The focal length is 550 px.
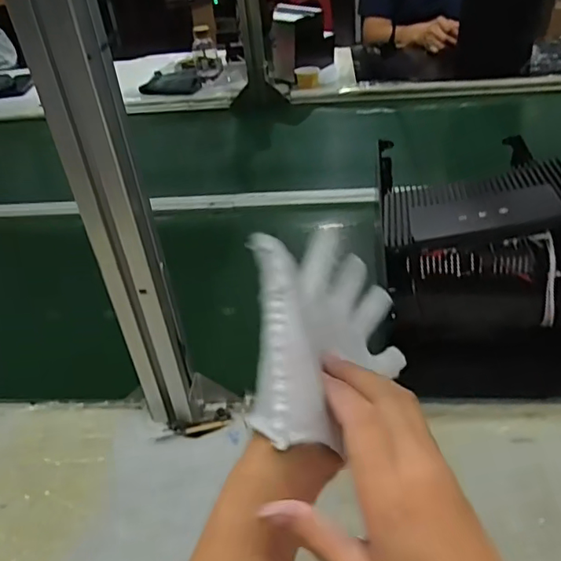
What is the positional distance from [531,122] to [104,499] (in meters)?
1.207

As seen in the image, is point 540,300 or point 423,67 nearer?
point 540,300

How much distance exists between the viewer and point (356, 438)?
0.279 meters

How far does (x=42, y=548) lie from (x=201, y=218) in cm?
55.5

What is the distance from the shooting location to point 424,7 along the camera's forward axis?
63.13 inches

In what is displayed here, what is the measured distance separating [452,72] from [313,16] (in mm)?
375

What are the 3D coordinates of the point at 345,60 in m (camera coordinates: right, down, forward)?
(0.168, -0.568, 1.429)

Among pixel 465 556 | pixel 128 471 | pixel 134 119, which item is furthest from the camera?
pixel 134 119

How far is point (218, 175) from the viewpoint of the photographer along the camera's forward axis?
1.132 meters

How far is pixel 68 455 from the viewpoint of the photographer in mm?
538

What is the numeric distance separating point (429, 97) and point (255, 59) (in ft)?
1.290

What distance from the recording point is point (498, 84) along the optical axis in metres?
1.210

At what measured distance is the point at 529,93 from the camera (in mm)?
1225

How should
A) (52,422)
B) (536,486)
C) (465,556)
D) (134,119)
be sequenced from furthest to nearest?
(134,119), (52,422), (536,486), (465,556)

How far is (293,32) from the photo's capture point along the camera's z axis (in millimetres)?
1253

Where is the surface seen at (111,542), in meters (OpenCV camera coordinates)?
(-0.144, 0.224, 0.472)

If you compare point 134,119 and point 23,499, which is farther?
point 134,119

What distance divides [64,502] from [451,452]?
352 millimetres

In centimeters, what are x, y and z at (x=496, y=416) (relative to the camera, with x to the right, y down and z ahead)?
(20.6, 13.0, 52.5)

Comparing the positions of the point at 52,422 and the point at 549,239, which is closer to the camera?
the point at 549,239

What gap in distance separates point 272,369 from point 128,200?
183 mm

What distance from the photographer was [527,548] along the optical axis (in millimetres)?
436

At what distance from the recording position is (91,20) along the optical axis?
344 mm
